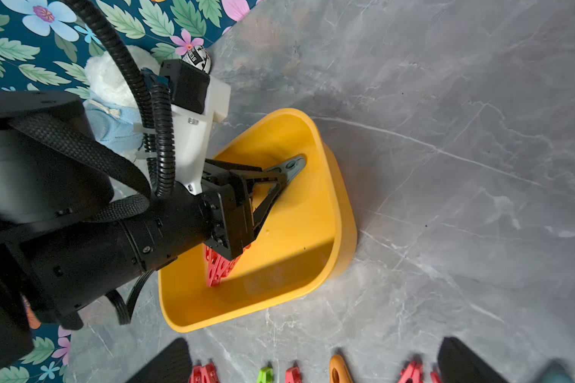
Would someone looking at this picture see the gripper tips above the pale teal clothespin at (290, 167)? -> no
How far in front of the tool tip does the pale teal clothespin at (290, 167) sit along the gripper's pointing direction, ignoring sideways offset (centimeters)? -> 22.2
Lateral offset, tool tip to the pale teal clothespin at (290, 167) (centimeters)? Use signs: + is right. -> -2.1
